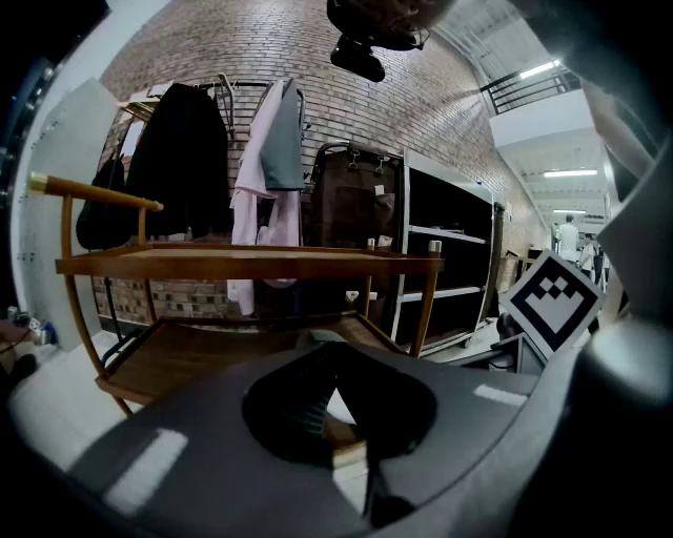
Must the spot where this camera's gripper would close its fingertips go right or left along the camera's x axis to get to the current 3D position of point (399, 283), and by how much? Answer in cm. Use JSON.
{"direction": "right", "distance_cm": 23.5}

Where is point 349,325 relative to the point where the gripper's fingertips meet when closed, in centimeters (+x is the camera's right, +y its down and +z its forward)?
(3.3, 13.0, 36.0)

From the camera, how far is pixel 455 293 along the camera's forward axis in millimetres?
746

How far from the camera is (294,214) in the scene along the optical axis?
51.7cm

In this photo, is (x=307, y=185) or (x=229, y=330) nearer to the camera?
(x=229, y=330)

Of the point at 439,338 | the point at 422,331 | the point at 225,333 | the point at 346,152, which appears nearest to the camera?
the point at 422,331

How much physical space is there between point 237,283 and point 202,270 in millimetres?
471

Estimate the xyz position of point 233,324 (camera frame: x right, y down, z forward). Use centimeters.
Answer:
(-29.1, 16.6, 39.0)

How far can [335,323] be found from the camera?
0.48 meters

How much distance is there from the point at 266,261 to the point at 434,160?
167.5 centimetres

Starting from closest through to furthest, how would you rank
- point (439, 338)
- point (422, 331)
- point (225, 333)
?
point (422, 331)
point (225, 333)
point (439, 338)

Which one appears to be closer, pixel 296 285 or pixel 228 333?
pixel 228 333

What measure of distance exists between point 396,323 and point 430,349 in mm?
358

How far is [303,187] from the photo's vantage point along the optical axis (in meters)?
0.46

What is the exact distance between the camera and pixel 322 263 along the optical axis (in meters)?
0.16

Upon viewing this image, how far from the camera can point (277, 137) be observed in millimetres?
378

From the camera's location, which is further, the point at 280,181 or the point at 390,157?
the point at 390,157

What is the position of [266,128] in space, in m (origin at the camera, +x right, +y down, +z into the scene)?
(-0.210, -0.413, 0.366)

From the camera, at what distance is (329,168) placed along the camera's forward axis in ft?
1.71

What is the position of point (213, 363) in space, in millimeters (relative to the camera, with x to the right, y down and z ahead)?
(-260, 207, 256)

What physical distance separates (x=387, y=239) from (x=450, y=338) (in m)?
0.77

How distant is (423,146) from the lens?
1082 millimetres

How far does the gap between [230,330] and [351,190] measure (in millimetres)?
563

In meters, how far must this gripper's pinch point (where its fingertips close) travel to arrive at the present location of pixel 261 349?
0.32

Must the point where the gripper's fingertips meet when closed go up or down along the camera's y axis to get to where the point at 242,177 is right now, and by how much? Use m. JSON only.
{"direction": "up", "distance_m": 0.297}

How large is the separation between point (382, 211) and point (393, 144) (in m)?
0.92

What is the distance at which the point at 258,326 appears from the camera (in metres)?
0.41
